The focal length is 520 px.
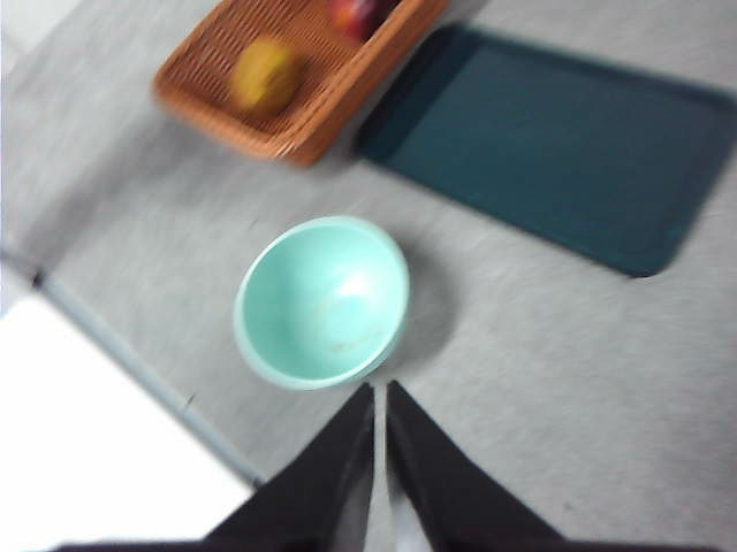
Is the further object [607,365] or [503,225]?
[503,225]

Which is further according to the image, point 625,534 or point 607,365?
point 607,365

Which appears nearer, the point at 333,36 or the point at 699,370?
the point at 699,370

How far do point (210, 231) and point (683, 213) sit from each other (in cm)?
37.1

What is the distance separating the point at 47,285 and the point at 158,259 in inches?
4.70

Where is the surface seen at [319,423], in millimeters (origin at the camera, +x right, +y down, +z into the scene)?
(-41, 105, 363)

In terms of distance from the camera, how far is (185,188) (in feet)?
1.621

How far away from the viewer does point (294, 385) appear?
32.7 cm

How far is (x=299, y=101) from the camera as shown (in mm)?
488

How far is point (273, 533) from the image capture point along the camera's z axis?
6.7cm

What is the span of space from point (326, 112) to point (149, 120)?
0.250 metres

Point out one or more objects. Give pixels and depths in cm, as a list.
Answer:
- bowl [323, 300]: 40.2 cm
- dark tray [553, 150]: 39.8 cm

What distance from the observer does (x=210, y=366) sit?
1.331ft

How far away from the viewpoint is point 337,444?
3.57 inches

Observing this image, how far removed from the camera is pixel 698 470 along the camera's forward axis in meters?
0.290

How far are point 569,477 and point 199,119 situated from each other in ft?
1.264

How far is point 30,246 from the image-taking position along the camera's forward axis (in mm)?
517

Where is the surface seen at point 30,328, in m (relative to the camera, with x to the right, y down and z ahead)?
(-0.311, 0.048, 0.468)
